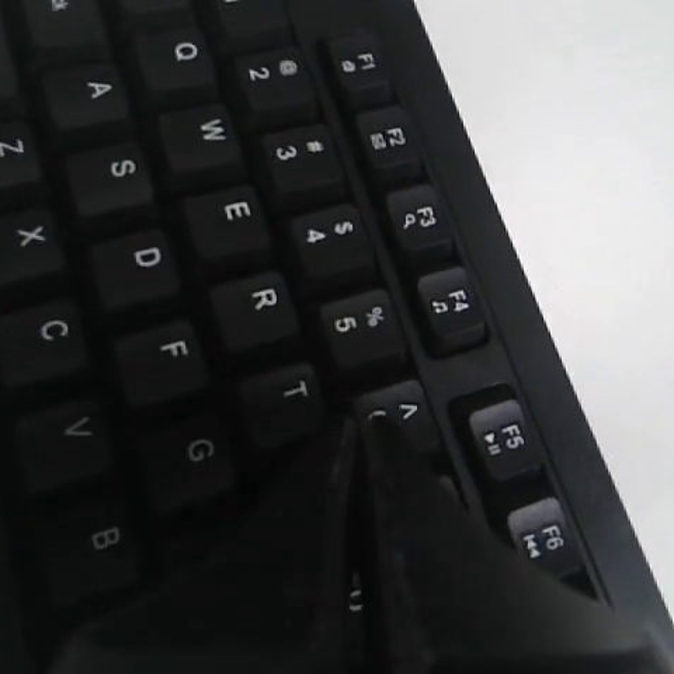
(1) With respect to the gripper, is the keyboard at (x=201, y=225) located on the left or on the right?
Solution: left
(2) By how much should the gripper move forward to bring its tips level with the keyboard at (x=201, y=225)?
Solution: about 0.032 m
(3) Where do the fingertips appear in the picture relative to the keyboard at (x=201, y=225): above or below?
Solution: below
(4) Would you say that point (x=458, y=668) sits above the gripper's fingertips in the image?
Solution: no
